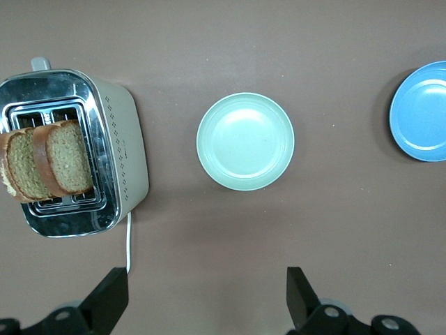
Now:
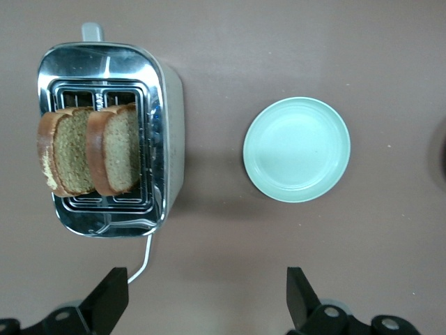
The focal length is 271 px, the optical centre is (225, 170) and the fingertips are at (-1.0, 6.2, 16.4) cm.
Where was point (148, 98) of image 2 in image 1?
[87, 111]
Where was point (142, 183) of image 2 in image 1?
[94, 183]
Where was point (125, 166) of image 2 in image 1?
[77, 170]
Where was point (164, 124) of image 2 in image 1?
[103, 130]
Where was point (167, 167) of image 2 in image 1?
[113, 167]
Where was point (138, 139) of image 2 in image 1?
[84, 146]
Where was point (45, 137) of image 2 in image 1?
[0, 152]
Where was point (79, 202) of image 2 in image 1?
[44, 208]
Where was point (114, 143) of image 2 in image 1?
[61, 151]
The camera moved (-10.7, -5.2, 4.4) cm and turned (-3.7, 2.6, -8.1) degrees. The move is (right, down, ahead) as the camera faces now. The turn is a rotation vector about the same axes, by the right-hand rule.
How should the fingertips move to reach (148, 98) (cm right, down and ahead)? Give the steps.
In image 1: (87, 111)
Lens distortion: small
With the camera's turn undone = (87, 111) rotated by (3.7, -2.6, 8.1) degrees = (80, 70)
Disparity in x = 80 − 148 = -68 px
Pixels from centre = 80 − 225 = -145 px
Depth = (focal length × move right − pixels from centre × move ahead) ÷ disparity = (271 × (-10.7) − (-145) × 4.4) ÷ (-68) = (-2899.7 − (-638)) ÷ (-68) = -2261.7 ÷ (-68) = 33.3 cm
Right of the camera = (x − centre x) × depth ÷ focal length = (148 − 225) × 33.3 ÷ 271 = -9.5 cm
Down from the camera = (y − centre y) × depth ÷ focal length = (98 − 170) × 33.3 ÷ 271 = -8.8 cm
Offset = (right, down, depth) − fingertips = (-9.5, -8.8, 33.3) − (-1.0, 6.2, 16.4) = (-8.5, -15.0, 16.9) cm
Is that point where the fingertips would close? no
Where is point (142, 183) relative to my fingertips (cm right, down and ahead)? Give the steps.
In image 1: (94, 183)
Lens distortion: small
With the camera's turn undone = (94, 183) rotated by (3.7, -2.6, 8.1) degrees = (79, 146)
Disparity in x = 79 − 142 = -63 px
Pixels from centre = 79 − 225 = -146 px
Depth = (focal length × move right − pixels from centre × move ahead) ÷ disparity = (271 × (-10.7) − (-146) × 4.4) ÷ (-63) = (-2899.7 − (-642.4)) ÷ (-63) = -2257.3 ÷ (-63) = 35.8 cm
Right of the camera = (x − centre x) × depth ÷ focal length = (142 − 225) × 35.8 ÷ 271 = -11.0 cm
Down from the camera = (y − centre y) × depth ÷ focal length = (183 − 170) × 35.8 ÷ 271 = 1.7 cm
Offset = (right, down, depth) − fingertips = (-11.0, 1.7, 35.8) − (-1.0, 6.2, 16.4) = (-10.0, -4.5, 19.4) cm
Is that point where the fingertips would close? no
